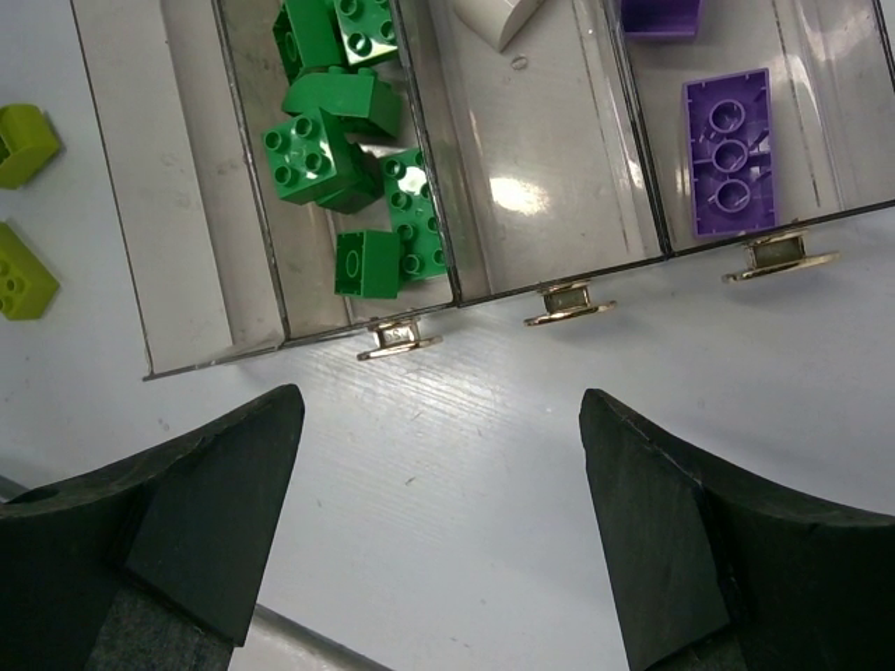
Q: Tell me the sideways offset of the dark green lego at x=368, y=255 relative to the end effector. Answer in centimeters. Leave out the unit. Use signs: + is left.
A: +3.7
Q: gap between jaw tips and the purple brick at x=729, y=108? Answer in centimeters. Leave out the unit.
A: 17.4
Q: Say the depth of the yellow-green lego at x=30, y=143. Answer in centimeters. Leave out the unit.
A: 33.0
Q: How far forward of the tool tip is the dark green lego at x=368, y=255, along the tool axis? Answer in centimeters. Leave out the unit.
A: 10.8
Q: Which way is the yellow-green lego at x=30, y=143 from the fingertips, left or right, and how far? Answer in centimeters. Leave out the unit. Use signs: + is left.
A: +25.7
